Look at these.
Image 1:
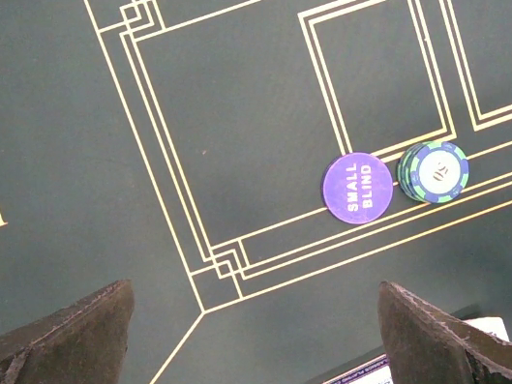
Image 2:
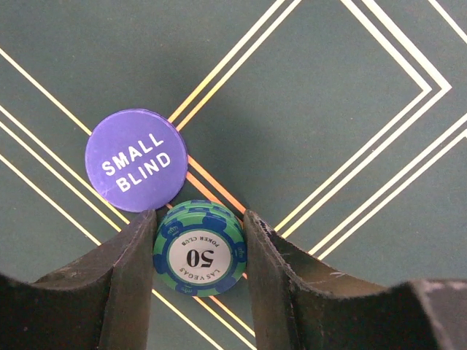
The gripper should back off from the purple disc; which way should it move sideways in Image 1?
left
